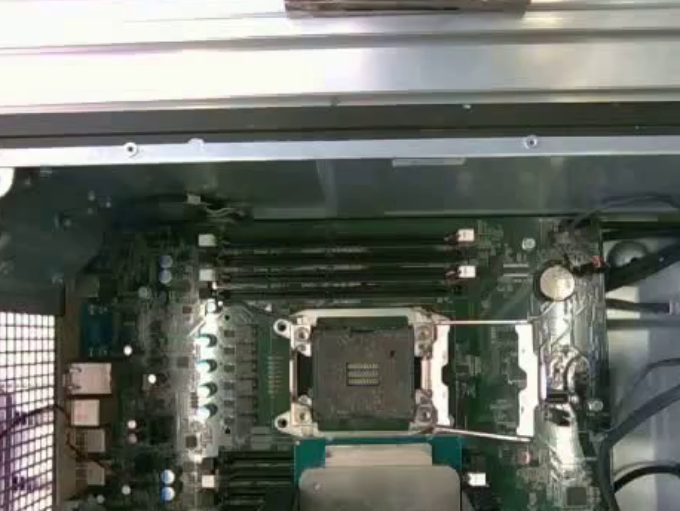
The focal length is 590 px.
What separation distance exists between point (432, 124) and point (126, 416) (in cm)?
24.8

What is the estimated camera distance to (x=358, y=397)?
335 millimetres

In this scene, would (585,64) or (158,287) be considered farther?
(158,287)

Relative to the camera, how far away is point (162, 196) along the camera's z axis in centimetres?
30.1

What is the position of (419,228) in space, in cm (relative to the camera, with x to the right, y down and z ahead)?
(4.7, -1.6, 34.7)

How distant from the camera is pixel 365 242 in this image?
13.68 inches

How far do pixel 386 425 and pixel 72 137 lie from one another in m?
0.22

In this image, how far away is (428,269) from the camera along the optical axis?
344 mm

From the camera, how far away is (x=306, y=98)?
0.684ft

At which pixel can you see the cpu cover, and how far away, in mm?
(487,385), 337 mm

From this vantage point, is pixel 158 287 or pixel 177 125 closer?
pixel 177 125

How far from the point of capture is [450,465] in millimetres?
159

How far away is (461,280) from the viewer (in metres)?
0.34

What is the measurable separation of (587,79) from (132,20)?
0.16 meters

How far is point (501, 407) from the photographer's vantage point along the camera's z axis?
33.5cm

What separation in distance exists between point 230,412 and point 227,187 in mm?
132

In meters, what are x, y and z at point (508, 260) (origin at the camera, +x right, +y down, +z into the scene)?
(0.099, 0.003, 0.346)

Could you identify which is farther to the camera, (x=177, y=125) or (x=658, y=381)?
(x=658, y=381)
